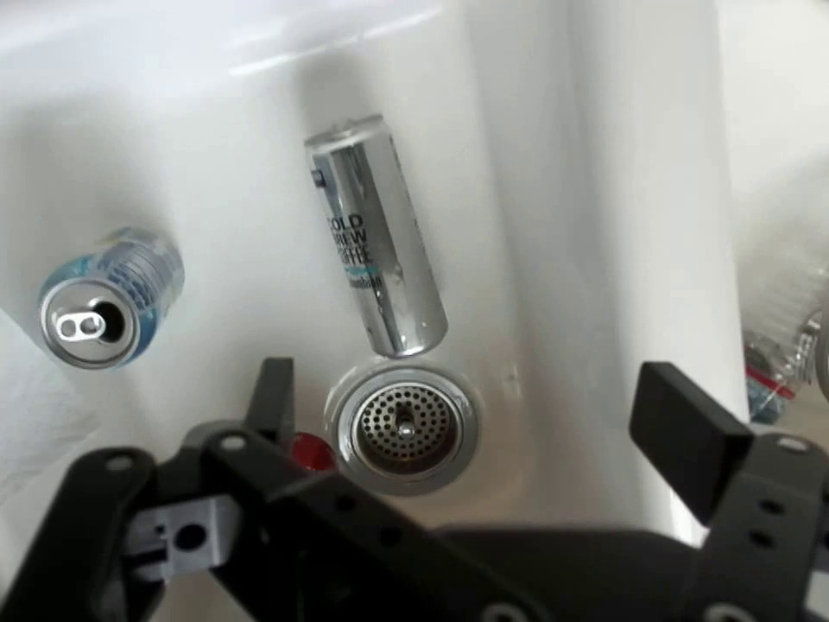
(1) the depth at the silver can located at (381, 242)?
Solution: The z-distance from the camera to the silver can located at (381, 242) is 16.0 inches.
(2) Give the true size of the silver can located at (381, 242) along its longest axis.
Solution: In the real world, the longest dimension of the silver can located at (381, 242) is about 6.3 inches.
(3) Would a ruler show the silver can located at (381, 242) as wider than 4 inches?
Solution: no
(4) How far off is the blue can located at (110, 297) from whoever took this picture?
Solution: The camera sees the blue can located at (110, 297) at a depth of 13.5 inches.
